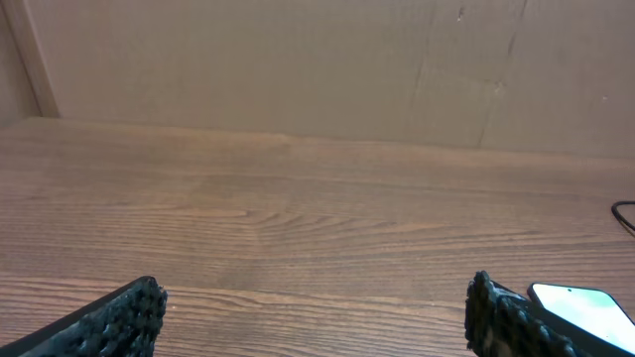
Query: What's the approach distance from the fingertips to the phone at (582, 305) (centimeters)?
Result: Roughly 14.4 centimeters.
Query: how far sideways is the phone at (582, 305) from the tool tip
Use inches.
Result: Right 9.7 inches.
